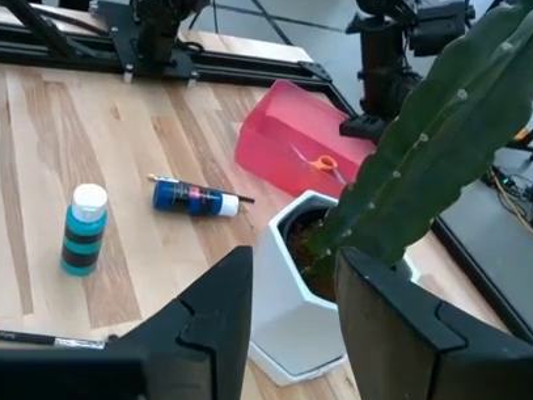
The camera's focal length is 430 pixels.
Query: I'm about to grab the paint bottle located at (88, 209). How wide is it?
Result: 3.3 centimeters
